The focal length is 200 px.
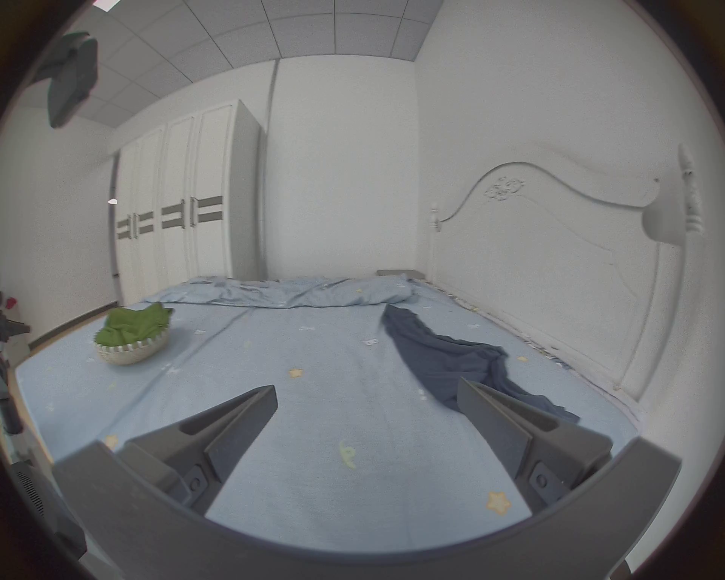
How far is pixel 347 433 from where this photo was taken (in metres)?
0.275

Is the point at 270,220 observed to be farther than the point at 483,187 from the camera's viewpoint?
Yes

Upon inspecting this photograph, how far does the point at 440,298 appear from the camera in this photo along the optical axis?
1.008 meters

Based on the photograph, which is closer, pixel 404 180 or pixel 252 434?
pixel 252 434

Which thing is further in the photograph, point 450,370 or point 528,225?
point 528,225

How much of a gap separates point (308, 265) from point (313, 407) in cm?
169.7

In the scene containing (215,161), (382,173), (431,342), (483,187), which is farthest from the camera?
(382,173)

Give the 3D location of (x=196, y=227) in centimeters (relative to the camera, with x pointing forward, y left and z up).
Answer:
(123.8, 131.9, 50.4)

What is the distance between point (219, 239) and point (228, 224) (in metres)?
0.136

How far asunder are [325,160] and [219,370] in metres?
1.928

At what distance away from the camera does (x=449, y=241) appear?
1136mm

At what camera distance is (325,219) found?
180.4 cm

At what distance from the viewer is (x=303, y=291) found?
36.86 inches

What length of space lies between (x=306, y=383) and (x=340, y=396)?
0.283 feet

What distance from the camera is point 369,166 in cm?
171.2

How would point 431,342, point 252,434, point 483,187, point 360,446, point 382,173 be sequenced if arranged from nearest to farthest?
1. point 252,434
2. point 360,446
3. point 431,342
4. point 483,187
5. point 382,173

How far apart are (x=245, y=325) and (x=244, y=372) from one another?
0.303m

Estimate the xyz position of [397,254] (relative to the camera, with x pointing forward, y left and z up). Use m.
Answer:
(1.938, -0.361, 0.368)

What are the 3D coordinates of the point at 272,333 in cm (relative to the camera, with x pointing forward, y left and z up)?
(60.9, 29.7, -14.2)

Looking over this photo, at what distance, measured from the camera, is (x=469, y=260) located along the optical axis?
0.928 m

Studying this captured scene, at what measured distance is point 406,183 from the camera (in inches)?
70.03

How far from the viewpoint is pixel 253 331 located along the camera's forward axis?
0.612m

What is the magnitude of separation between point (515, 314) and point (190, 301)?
1.524 meters
